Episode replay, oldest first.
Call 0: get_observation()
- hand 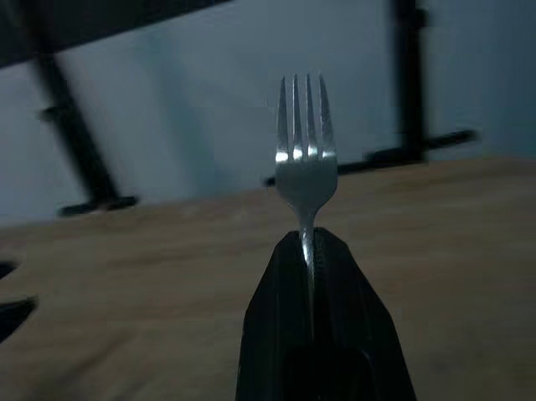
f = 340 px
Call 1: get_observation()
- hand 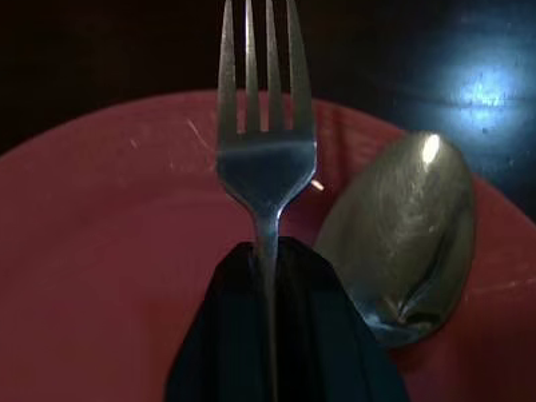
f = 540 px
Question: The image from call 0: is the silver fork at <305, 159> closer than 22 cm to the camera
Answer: Yes.

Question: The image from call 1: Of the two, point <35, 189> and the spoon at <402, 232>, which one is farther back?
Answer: The more distant is point <35, 189>.

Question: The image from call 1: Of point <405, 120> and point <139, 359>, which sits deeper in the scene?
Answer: The more distant is point <405, 120>.

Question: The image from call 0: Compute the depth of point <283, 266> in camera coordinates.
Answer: Estimated at 8.3 cm.

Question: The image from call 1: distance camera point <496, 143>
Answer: Depth: 18.2 cm.

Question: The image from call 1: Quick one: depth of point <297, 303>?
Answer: It's roughly 8.3 cm from the lens.

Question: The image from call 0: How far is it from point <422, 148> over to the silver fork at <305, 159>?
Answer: Close to 73.2 cm.

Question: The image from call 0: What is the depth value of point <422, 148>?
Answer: 75.8 cm or so.

